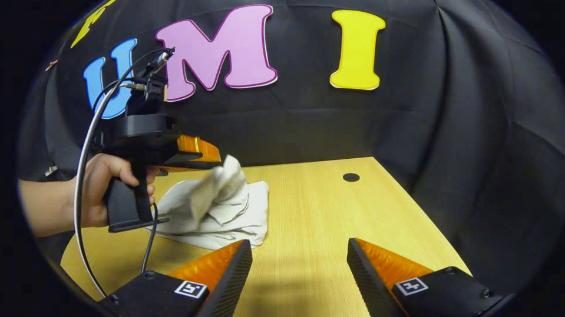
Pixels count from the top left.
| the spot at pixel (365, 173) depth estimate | 0.574 meters |
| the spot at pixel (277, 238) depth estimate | 0.371 meters |
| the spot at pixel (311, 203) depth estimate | 0.473 meters |
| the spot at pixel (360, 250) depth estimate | 0.113 meters |
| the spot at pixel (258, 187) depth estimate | 0.525 meters |
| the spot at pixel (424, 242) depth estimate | 0.280 meters |
